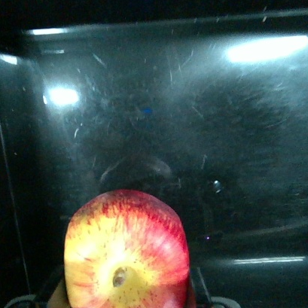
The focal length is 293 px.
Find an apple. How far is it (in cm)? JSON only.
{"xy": [126, 260], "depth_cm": 13.4}
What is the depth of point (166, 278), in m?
0.135
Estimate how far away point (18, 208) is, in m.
0.215
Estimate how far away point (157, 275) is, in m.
0.135
